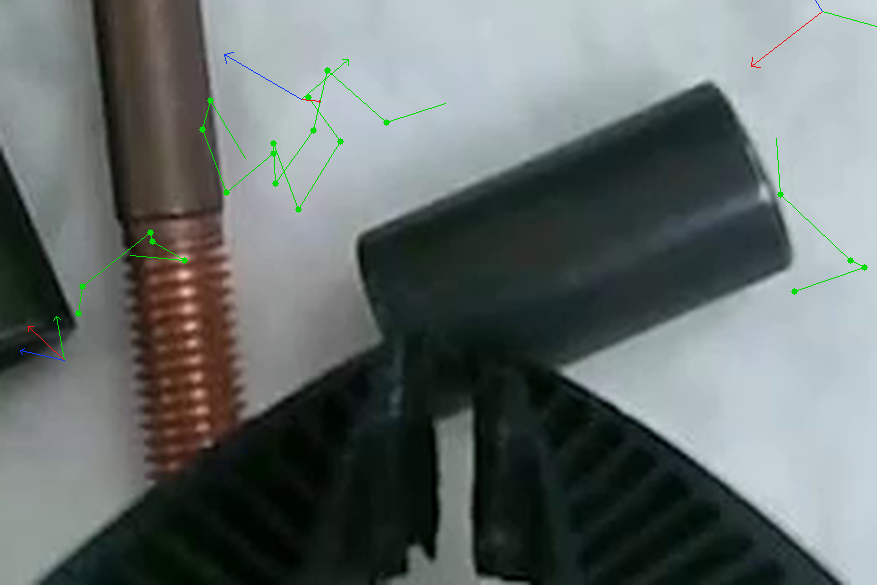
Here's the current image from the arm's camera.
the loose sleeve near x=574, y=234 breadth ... 1.7 cm
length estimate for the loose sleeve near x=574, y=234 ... 3.4 cm
